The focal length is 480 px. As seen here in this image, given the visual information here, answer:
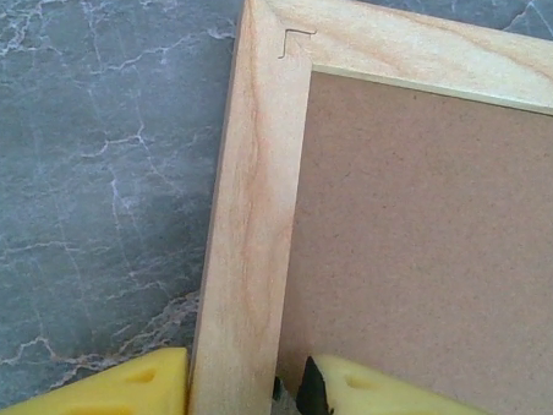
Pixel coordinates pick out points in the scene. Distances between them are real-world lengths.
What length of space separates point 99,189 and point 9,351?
3.7 centimetres

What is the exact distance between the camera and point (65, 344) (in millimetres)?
96

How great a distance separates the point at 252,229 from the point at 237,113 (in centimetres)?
2.4

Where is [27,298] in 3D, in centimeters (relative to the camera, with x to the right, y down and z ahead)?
(-5.1, 1.8, 9.5)

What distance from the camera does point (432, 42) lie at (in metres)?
0.109

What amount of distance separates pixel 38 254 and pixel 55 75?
0.038 m

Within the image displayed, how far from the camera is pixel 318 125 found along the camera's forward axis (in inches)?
4.11

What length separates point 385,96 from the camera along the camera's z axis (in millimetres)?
107

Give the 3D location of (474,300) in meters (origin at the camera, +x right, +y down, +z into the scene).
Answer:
(0.044, 0.021, 0.110)

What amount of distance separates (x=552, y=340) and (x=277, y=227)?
0.071 m

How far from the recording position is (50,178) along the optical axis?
9.8 cm

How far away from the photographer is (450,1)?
12.0 cm

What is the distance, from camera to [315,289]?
103 mm

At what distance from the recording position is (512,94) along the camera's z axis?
0.111 metres

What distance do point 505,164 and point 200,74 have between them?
0.072m

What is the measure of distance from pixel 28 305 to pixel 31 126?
37 millimetres

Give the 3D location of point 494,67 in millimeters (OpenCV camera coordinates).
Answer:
(50, -32, 112)

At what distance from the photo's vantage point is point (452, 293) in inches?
4.29
